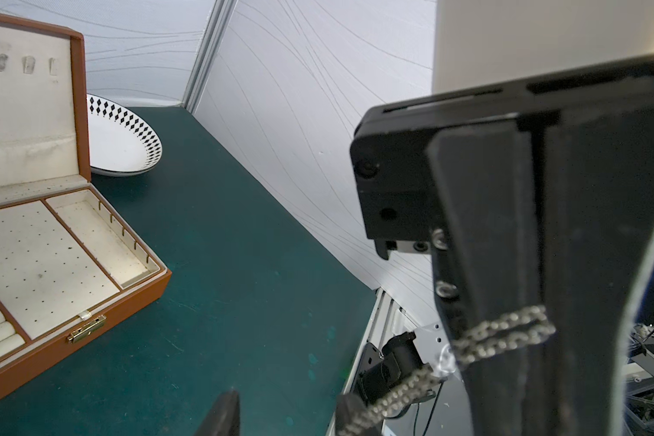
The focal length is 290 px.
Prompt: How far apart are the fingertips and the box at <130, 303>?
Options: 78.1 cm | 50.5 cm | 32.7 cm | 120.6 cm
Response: 32.7 cm

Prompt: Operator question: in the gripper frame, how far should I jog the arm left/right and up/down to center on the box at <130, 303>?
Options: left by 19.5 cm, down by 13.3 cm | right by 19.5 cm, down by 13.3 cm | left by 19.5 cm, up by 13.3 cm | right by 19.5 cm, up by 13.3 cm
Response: left by 19.5 cm, down by 13.3 cm

